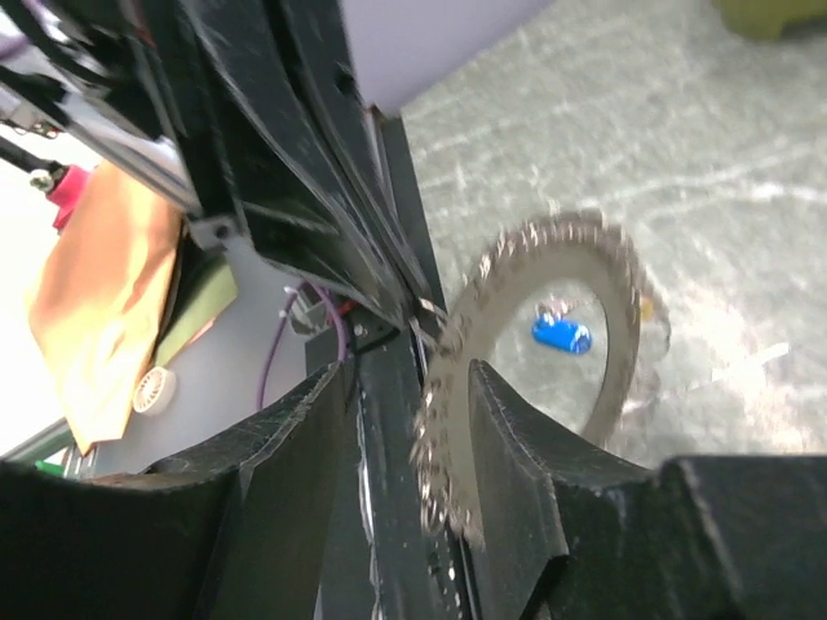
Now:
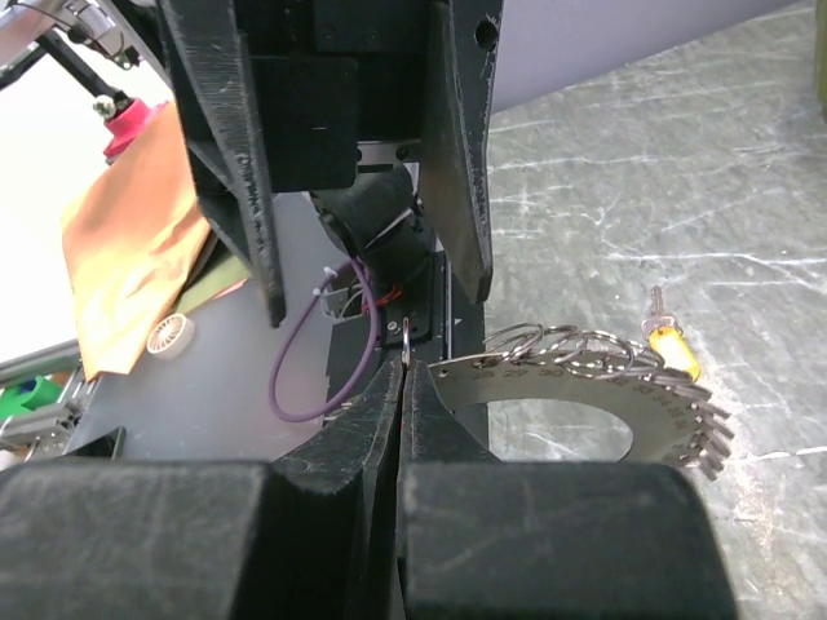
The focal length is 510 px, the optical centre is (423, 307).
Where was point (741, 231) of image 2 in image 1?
[668, 157]
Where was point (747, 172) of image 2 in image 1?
[663, 98]
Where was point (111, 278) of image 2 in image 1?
[84, 348]
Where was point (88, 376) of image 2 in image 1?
[83, 450]
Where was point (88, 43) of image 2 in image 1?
[3, 123]
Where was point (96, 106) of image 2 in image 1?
[33, 182]
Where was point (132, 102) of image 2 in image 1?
[68, 170]
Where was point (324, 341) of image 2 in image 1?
[300, 360]
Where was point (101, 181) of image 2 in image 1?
[55, 254]
